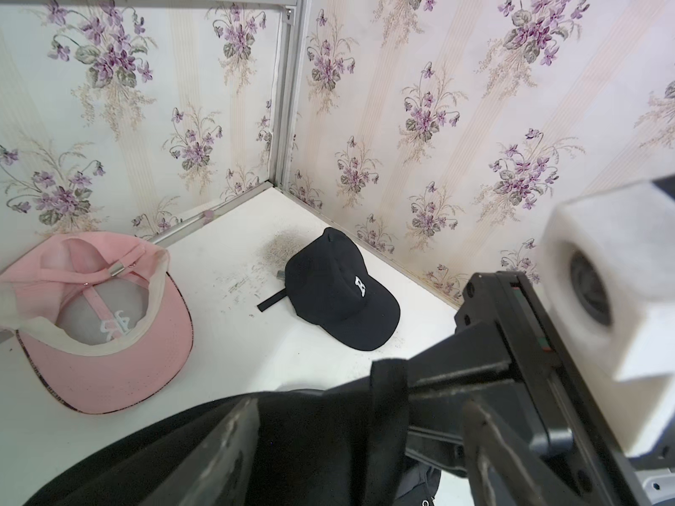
Identify whether the lettered black cap at (339, 289) is left or right of the gripper in the image. -> left
how far do the fingers have to go forward to get to the lettered black cap at (339, 289)
Give it in cm. No need to be exact. -> 35
